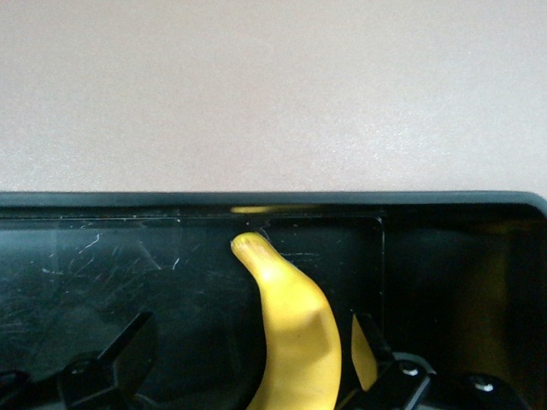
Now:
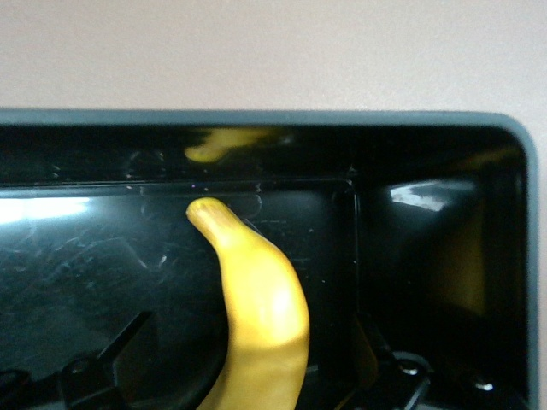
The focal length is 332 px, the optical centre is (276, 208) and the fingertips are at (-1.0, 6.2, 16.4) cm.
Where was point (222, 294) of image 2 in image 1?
[262, 315]
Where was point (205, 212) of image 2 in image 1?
[249, 247]
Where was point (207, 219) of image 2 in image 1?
[250, 253]
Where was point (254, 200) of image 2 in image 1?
[290, 233]
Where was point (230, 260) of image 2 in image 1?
[271, 290]
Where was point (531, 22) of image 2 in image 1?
out of view
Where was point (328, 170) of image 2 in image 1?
[361, 209]
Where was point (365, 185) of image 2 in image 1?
[393, 226]
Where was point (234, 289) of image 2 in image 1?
[274, 315]
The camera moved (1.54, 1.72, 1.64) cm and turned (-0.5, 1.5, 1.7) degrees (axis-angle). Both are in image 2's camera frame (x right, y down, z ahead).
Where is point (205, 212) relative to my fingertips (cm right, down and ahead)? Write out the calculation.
In image 1: (249, 247)
Lens distortion: small
Without the rotation = (249, 247) rotated by (0.5, -1.5, -1.7) degrees = (241, 245)
Shift in x = 241 - 205 = 36 px
Pixels from centre = 241 - 276 = -35 px
Depth = (focal length × move right - pixels from centre × move ahead) / shift = (332 × 1.54 - (-35) × 1.64) / 36 = (511.28 - (-57.4)) / 36 = 568.68 / 36 = 15.8 cm
Right of the camera = (x - centre x) × depth / focal length = (205 - 276) × 15.8 / 332 = -3.4 cm
Down from the camera = (y - centre y) × depth / focal length = (212 - 208) × 15.8 / 332 = 0.2 cm
From the fingertips = (right, down, depth) - fingertips = (-3.4, 0.2, 15.8) - (-1.0, 6.2, 16.4) = (-2.4, -6.0, -0.6) cm
Between the fingers? no
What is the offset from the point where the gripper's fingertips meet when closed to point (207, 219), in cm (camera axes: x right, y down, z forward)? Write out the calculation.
In image 1: (250, 253)
Lens distortion: small
Without the rotation = (250, 253) rotated by (0.5, -1.5, -1.7) degrees = (243, 251)
Shift in x = 243 - 207 = 36 px
Pixels from centre = 243 - 276 = -33 px
Depth = (focal length × move right - pixels from centre × move ahead) / shift = (332 × 1.54 - (-33) × 1.64) / 36 = (511.28 - (-54.12)) / 36 = 565.4 / 36 = 15.7 cm
Right of the camera = (x - centre x) × depth / focal length = (207 - 276) × 15.7 / 332 = -3.3 cm
Down from the camera = (y - centre y) × depth / focal length = (219 - 208) × 15.7 / 332 = 0.5 cm
From the fingertips = (right, down, depth) - fingertips = (-3.3, 0.5, 15.7) - (-1.0, 6.2, 16.4) = (-2.3, -5.7, -0.7) cm
Between the fingers? no
